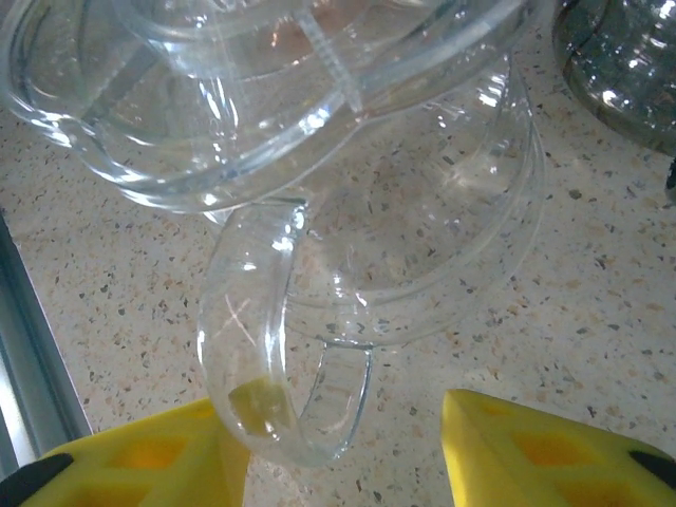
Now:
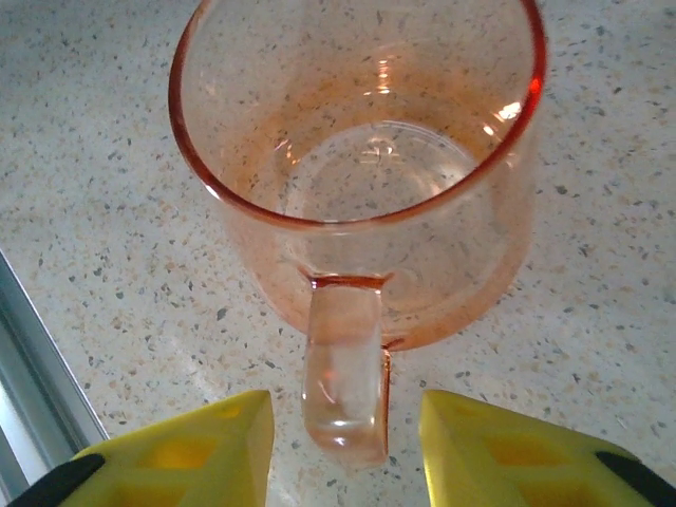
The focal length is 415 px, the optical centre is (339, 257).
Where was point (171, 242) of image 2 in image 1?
[171, 259]
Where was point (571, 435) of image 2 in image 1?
on the gripper
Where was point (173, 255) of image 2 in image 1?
[172, 271]
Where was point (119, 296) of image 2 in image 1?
[121, 312]
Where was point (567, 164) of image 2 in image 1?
[582, 165]
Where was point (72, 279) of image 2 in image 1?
[82, 296]
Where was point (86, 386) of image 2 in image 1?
[85, 401]
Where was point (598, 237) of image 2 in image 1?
[619, 246]
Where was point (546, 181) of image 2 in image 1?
[558, 184]
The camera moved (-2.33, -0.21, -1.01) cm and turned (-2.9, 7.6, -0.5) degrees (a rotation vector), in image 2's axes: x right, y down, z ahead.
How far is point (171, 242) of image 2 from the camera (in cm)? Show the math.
Same point in image 1: (171, 259)
Lens distortion: small
With the camera's turn undone = (171, 259) rotated by (2.9, -7.6, 0.5) degrees = (103, 236)
Shift in x = 103 − 171 = -68 px
Pixels from centre = 103 − 339 = -236 px
Depth = (focal length × move right − pixels from centre × move ahead) / shift = (415 × (-2.33) − (-236) × (-1.01)) / (-68) = (-966.95 − 238.36) / (-68) = -1205.31 / (-68) = 17.7 cm
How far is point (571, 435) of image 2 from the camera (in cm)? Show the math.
Same point in image 1: it moves with the camera, so can't triangulate
Estimated depth ≈ 6.8 cm
